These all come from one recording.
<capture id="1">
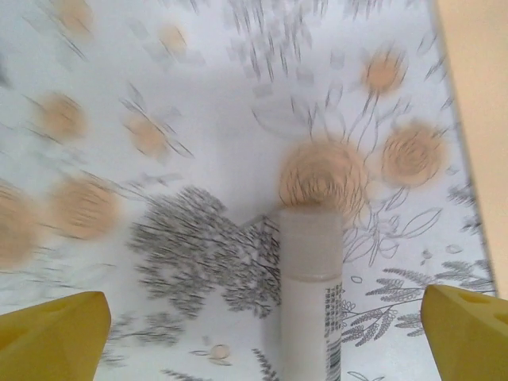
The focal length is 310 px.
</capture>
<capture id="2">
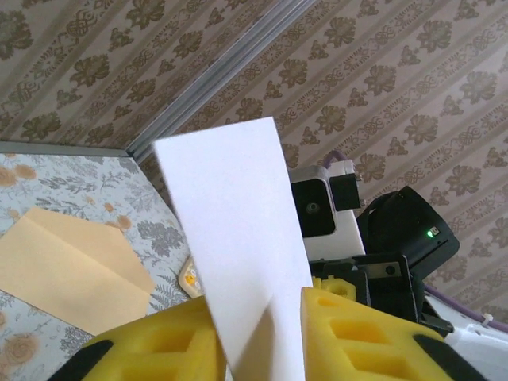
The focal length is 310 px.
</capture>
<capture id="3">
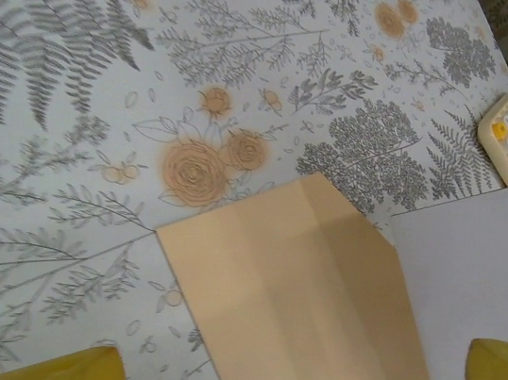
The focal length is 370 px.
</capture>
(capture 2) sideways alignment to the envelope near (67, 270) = left: 26.1 centimeters
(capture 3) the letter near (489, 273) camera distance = 16.6 centimeters
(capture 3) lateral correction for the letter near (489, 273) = right
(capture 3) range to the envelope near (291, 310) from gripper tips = 14.9 centimeters
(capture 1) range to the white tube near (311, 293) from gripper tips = 3.7 centimeters
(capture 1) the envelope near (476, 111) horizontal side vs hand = right
